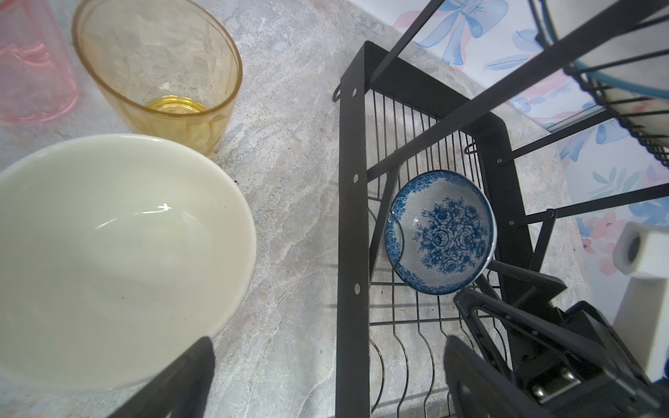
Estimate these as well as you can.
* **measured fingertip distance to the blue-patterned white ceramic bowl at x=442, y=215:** 19.9 centimeters.
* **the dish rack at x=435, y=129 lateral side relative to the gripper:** Right.
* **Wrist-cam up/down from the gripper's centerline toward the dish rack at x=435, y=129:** Up.
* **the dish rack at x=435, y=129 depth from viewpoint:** 15.2 centimeters.
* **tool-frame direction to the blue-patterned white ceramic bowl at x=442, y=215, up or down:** Down.
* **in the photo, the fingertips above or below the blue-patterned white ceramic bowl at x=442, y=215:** Below.
